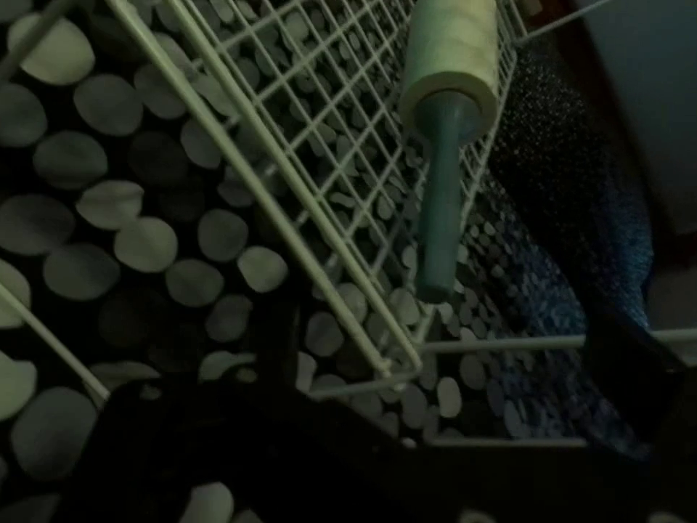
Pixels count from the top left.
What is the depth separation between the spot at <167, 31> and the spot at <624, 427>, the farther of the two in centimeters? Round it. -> 68 centimetres
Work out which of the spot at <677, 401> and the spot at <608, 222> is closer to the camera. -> the spot at <677, 401>
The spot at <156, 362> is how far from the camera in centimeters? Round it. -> 35 centimetres
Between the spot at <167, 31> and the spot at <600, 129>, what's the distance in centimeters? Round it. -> 94 centimetres
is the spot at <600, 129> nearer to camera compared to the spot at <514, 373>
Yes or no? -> no
